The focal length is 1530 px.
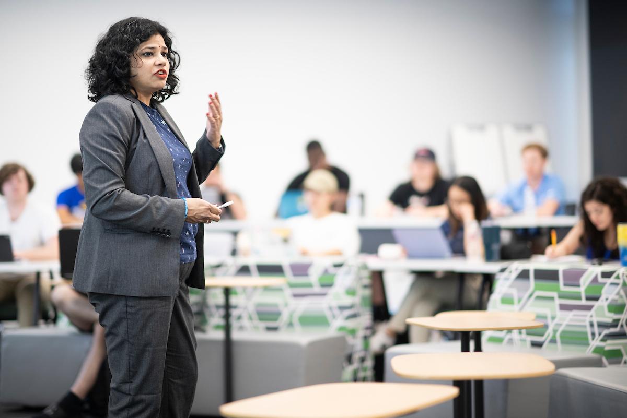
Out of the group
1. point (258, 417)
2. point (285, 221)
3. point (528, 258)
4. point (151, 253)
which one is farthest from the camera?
point (285, 221)

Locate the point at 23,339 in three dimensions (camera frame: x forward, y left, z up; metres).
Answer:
(7.16, 1.35, -0.61)

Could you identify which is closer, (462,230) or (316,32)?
(462,230)

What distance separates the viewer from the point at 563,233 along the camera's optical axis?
303 inches

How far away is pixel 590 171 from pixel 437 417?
1256 cm

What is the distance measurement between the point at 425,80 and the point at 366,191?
1541 mm

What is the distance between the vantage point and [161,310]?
3.61m

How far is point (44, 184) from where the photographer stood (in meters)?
15.0

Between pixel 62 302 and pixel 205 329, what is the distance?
0.66 m

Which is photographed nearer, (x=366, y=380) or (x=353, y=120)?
(x=366, y=380)

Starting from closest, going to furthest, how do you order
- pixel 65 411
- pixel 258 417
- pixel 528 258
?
pixel 258 417 < pixel 65 411 < pixel 528 258

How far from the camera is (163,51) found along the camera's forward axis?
3.86m

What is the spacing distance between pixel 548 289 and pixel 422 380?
0.58m

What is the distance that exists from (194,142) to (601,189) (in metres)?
8.22

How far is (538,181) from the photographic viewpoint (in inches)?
474

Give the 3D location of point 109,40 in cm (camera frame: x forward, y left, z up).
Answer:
(374, 50, 41)

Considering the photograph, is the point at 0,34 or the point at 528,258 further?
the point at 0,34

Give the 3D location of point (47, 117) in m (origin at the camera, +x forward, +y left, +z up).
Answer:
(14.99, 2.60, 0.89)

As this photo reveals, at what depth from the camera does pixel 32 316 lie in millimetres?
8271

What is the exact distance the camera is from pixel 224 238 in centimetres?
918

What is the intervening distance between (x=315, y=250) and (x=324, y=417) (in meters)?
5.98

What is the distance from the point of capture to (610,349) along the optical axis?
536 centimetres

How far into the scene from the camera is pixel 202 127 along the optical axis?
15.1 m
